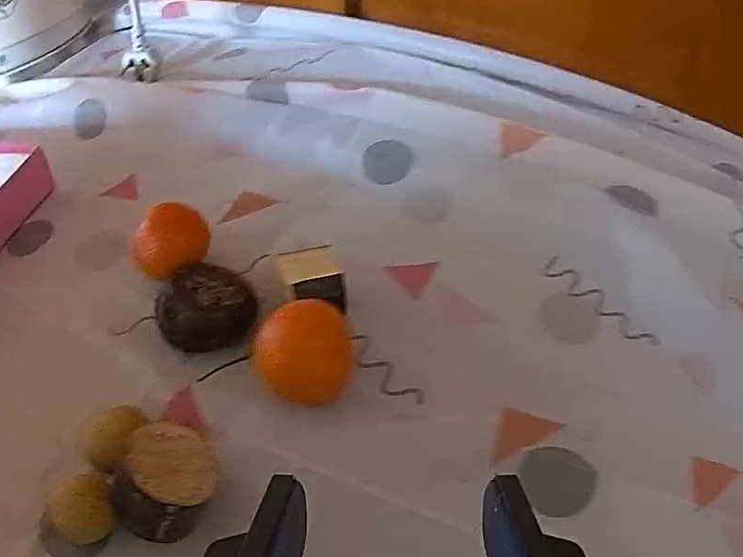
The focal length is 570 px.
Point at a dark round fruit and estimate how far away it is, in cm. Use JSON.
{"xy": [206, 311], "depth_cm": 23.3}
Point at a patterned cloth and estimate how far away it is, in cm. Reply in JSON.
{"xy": [733, 383], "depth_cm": 23.3}
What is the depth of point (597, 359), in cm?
25.0
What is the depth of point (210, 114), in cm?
33.9
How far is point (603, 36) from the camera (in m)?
0.346
